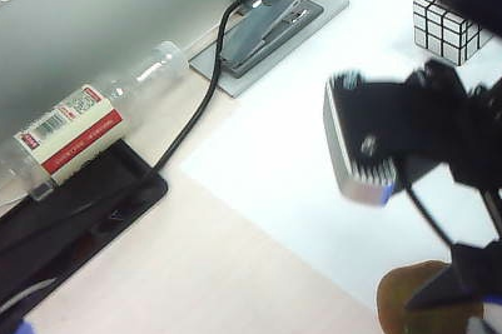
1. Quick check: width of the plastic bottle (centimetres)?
6.2 cm.
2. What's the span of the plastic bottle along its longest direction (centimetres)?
19.7 cm.
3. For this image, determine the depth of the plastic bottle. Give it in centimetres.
55.5 cm.
